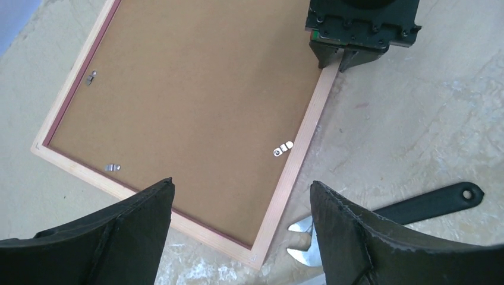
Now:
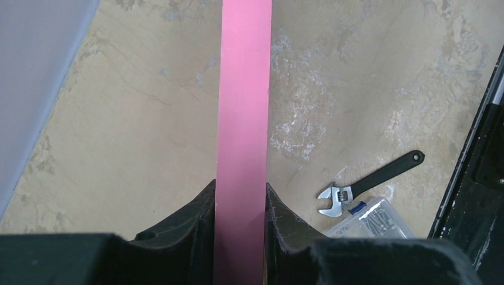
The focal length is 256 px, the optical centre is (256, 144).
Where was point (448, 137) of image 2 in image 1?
out of view
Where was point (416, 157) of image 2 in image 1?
[467, 195]
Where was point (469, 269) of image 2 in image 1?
on the gripper
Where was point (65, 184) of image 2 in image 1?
out of view
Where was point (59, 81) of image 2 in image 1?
[15, 26]
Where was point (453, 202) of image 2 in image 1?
out of view
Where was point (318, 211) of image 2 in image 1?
[286, 250]
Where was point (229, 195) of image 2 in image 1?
moved
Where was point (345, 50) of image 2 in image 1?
hidden
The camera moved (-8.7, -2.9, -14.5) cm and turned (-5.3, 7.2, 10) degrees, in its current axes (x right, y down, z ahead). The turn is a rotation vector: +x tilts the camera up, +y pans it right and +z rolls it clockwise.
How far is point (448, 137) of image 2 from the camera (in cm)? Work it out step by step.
In image 1: out of view, so can't triangulate
Depth by eye ≈ 41.1 cm
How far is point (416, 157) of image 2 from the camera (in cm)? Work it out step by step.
In image 1: (467, 195)
Lens distortion: small
With the camera's turn undone = (467, 195) rotated by (5.3, -7.2, -10) degrees = (420, 136)
Shift in y = 136 − 157 = -21 px
Pixels from centre = 136 − 144 = -8 px
Depth = (focal length × move down − pixels from centre × move ahead) ÷ shift = (256 × (-2.9) − (-8) × (-14.5)) ÷ (-21) = (-742.4 − 116) ÷ (-21) = -858.4 ÷ (-21) = 40.9 cm
